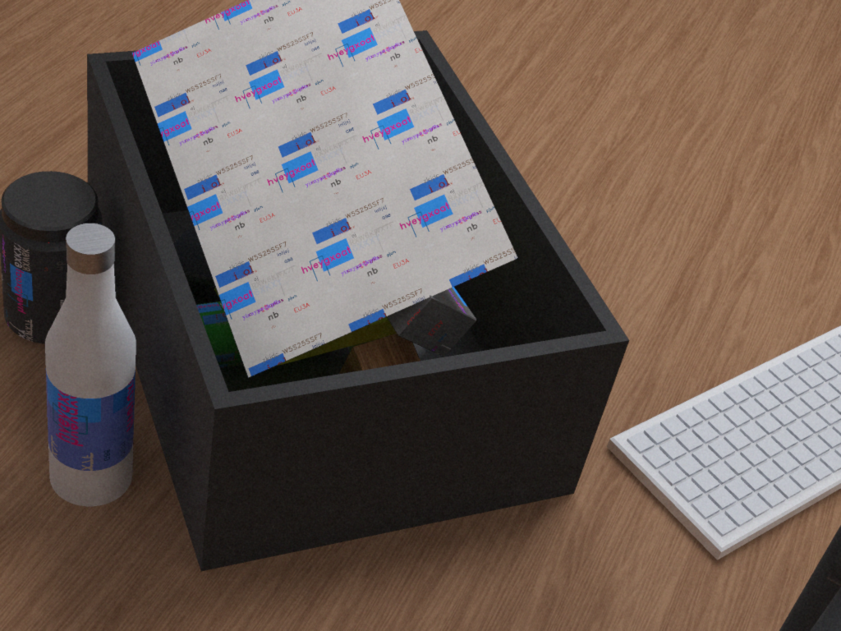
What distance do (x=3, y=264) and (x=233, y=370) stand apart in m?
0.198

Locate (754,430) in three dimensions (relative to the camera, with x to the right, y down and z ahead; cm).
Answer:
(27.7, 9.6, 116.0)

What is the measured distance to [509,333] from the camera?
1142 millimetres

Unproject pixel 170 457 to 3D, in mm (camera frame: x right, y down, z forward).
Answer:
(-186, 105, 1041)

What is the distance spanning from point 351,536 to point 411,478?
0.067 meters

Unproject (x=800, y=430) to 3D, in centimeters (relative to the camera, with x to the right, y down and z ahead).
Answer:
(31.7, 9.6, 116.9)

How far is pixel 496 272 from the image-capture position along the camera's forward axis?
1.149 meters

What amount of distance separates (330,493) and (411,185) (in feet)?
0.760

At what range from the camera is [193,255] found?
117.0 cm

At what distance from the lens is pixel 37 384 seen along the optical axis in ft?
3.595

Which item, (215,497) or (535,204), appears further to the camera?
(535,204)

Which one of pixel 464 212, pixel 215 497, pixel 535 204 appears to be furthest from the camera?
pixel 535 204

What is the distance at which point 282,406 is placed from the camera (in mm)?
900

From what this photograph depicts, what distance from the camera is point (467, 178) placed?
1020 millimetres

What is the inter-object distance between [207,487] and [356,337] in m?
0.194

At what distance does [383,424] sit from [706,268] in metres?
0.501

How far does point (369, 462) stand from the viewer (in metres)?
0.976

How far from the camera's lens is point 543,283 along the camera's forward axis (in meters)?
1.073

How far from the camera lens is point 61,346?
0.922m

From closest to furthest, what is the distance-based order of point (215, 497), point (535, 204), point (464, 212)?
point (215, 497) < point (464, 212) < point (535, 204)

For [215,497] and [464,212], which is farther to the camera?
[464,212]

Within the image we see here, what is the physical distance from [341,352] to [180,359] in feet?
0.772
